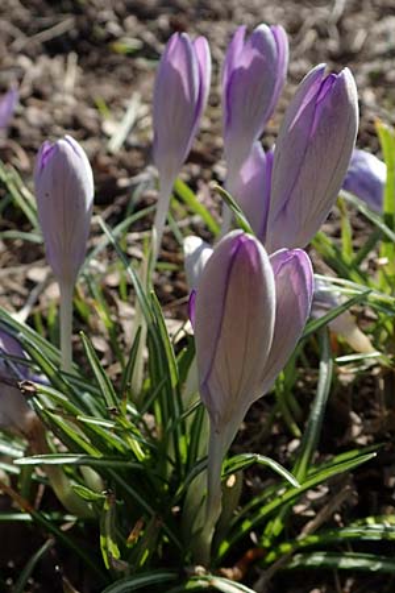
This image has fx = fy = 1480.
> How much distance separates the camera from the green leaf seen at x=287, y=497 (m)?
0.467 metres
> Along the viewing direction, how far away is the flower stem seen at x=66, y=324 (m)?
0.475 metres
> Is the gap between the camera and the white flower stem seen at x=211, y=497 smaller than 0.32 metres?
No
